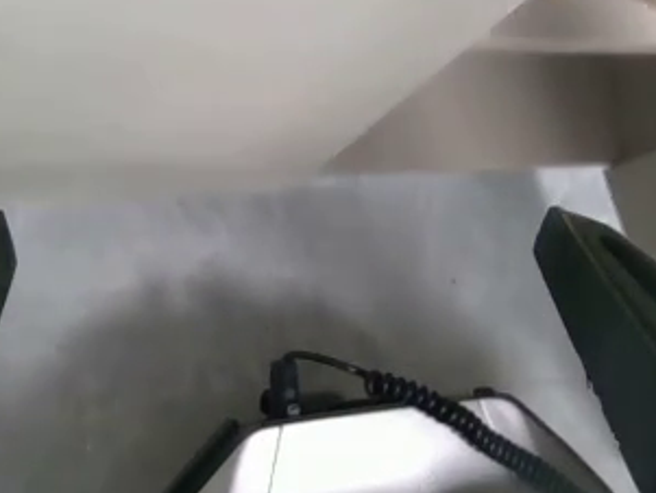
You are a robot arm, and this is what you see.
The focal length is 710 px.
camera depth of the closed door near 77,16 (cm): 26.6
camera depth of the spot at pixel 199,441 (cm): 73.6
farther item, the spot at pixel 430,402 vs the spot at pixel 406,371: spot at pixel 406,371
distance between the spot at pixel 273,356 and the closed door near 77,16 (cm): 55.5
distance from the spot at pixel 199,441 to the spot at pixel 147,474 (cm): 6.4
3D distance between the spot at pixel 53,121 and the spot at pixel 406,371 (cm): 55.5
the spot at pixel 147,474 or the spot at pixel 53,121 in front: spot at pixel 53,121
